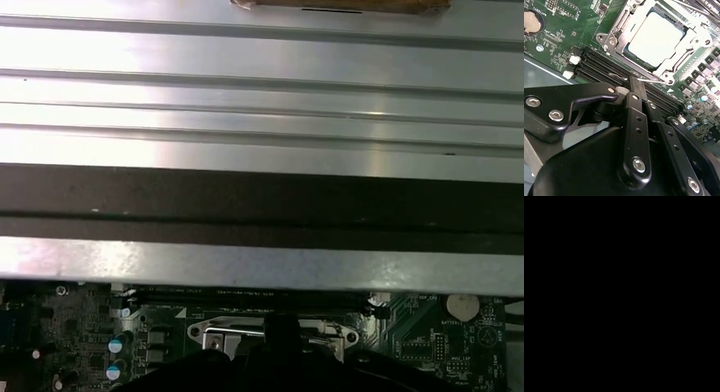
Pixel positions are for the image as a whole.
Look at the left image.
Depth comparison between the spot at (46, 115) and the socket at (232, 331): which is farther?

The spot at (46, 115)

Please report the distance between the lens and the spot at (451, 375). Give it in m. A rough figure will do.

~0.20 metres

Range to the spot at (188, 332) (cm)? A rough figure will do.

~19 centimetres

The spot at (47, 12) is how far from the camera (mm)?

~231 millimetres

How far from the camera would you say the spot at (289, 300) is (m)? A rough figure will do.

~0.19 metres

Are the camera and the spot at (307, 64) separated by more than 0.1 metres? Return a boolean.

True

